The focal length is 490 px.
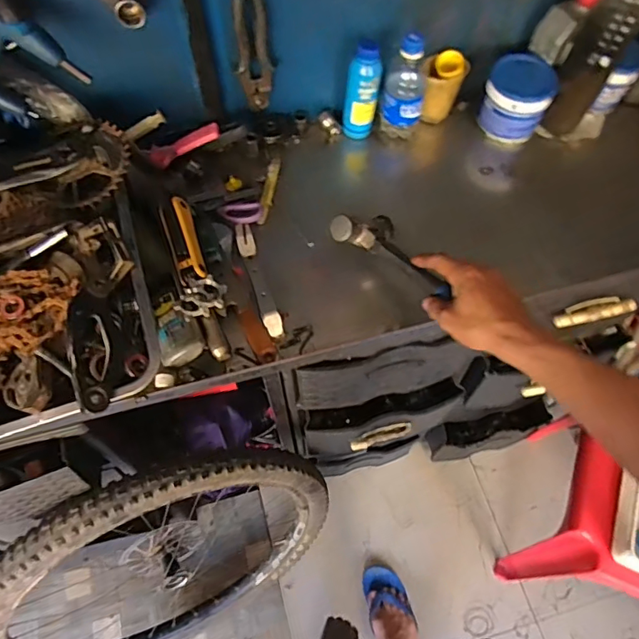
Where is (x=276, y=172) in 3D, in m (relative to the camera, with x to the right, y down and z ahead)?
(-0.068, -0.229, 0.775)

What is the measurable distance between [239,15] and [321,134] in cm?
22.6

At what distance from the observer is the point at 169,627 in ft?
3.682

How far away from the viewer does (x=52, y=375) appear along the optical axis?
0.532 meters

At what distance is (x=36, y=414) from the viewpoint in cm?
51.0

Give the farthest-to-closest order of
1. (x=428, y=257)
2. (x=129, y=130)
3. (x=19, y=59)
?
(x=129, y=130), (x=19, y=59), (x=428, y=257)

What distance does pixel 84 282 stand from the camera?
0.568 metres

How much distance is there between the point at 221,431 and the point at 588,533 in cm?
79.8

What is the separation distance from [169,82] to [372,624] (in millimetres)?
1224

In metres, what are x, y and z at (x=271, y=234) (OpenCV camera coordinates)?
(-0.071, -0.127, 0.739)

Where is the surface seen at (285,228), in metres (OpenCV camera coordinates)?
(-0.051, -0.137, 0.745)

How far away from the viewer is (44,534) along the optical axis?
718mm

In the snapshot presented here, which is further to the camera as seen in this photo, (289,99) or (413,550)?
(413,550)

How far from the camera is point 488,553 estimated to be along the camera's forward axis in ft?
4.212

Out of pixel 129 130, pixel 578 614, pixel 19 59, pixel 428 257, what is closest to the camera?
pixel 428 257

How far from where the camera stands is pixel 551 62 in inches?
30.74

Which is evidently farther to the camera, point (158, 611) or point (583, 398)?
point (158, 611)

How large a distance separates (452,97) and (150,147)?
492 mm

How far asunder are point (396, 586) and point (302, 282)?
915mm

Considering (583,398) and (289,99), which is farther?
(289,99)

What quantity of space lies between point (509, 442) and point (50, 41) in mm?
1239

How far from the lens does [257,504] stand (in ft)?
4.408

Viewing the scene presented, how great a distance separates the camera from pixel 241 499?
1356 millimetres
